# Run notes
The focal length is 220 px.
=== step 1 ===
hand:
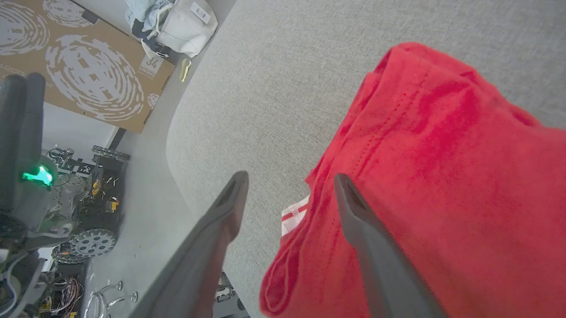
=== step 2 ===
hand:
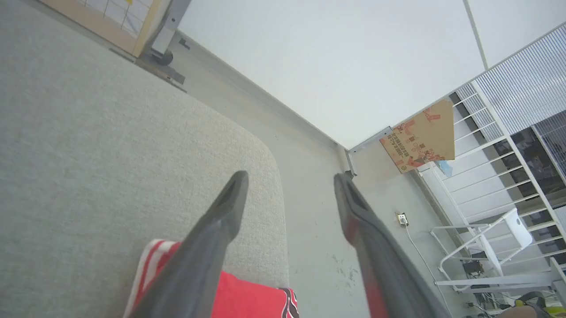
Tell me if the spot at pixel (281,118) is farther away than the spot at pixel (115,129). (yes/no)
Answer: Yes.
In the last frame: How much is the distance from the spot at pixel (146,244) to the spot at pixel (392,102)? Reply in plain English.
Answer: Looks like 102.1 cm.
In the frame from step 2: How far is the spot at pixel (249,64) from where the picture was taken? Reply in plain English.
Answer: The spot at pixel (249,64) sits about 78.8 cm away.
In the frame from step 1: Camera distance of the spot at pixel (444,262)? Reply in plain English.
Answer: Roughly 9.8 cm.
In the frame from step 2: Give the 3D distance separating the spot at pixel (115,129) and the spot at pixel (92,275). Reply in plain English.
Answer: The distance is about 12.8 cm.
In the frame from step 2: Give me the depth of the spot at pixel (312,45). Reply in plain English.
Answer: The camera is 74.9 cm from the spot at pixel (312,45).
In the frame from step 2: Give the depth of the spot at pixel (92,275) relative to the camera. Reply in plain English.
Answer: It's roughly 14.3 cm from the lens.
